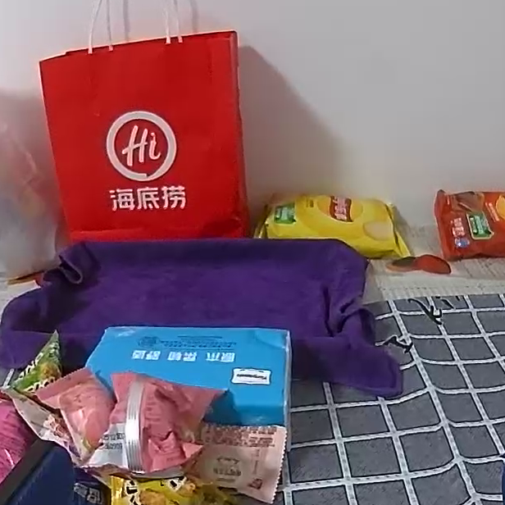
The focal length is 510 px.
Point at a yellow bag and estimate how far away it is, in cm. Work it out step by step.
Pixel: (362, 222)
Edges: (268, 209), (397, 233)
Span in pixels = sqrt((397 - 268)**2 + (233 - 209)**2) = 131 px
Actual span ~ 16.5 cm
Depth = focal length * actual span / span in pixels = 510 * 16.5 / 131 = 64.2 cm
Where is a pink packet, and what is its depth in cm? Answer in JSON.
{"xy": [239, 455], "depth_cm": 32.7}
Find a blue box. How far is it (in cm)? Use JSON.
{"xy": [248, 363], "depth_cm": 35.8}
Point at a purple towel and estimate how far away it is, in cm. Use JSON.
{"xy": [299, 285], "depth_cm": 54.8}
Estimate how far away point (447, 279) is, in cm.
58.1
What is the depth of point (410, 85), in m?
0.613
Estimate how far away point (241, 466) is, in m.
0.326
